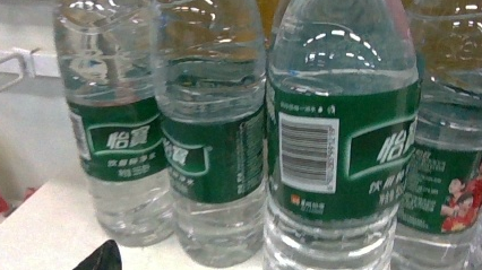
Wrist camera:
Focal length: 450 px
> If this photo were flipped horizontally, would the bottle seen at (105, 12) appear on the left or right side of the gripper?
Right
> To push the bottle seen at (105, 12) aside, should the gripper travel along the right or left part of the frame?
Left
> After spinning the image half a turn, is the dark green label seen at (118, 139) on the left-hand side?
No
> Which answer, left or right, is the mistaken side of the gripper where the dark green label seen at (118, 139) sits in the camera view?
Right
